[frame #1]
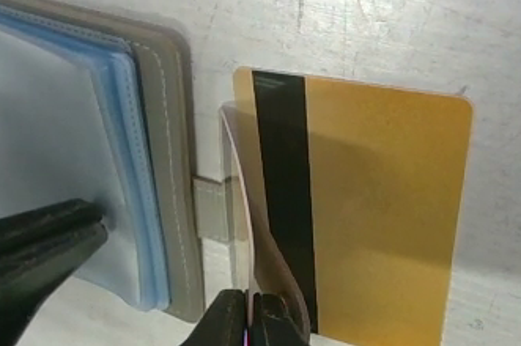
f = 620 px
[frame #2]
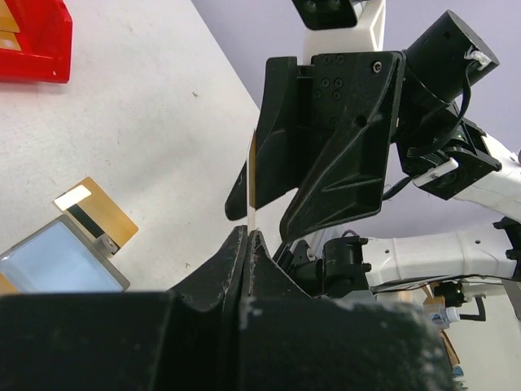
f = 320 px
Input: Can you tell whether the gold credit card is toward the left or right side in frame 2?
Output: left
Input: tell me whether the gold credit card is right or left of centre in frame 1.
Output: right
